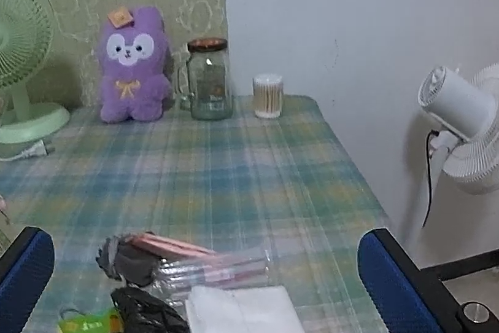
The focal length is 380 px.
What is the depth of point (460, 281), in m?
1.041
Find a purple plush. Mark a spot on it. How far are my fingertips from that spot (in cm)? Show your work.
Where the fingertips would meet: at (208, 229), depth: about 12.9 cm
Purple plush: at (132, 53), depth: about 67.6 cm
Ahead = object depth - fingertip depth = 67.6 - 12.9 = 54.7 cm
Right of the fingertips: about -13.5 cm
Down from the fingertips: about -16.7 cm
Straight-line distance = sqrt(ahead^2 + right^2 + down^2) = sqrt(54.7^2 + (-13.5)^2 + (-16.7)^2) = 58.8 cm
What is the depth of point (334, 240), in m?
0.370
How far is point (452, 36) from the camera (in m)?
0.731
